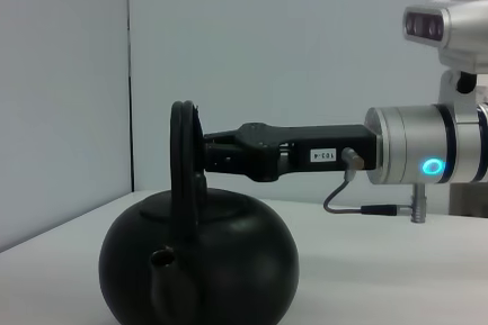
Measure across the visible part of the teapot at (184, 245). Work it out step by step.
Real size: about 12.3 cm
Edge pixels: (107, 305), (248, 197)
Size in the image = sqrt((248 - 107)^2 + (305 - 197)^2) = 178 px
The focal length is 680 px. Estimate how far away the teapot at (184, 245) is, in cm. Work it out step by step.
Distance = focal length * real size / size in the image = 680 * 12.3 / 178 = 47.0 cm
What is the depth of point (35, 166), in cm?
77.5
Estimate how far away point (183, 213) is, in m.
0.438
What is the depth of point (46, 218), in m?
0.801
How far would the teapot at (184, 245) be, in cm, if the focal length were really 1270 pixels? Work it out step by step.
Distance = focal length * real size / size in the image = 1270 * 12.3 / 178 = 87.8 cm
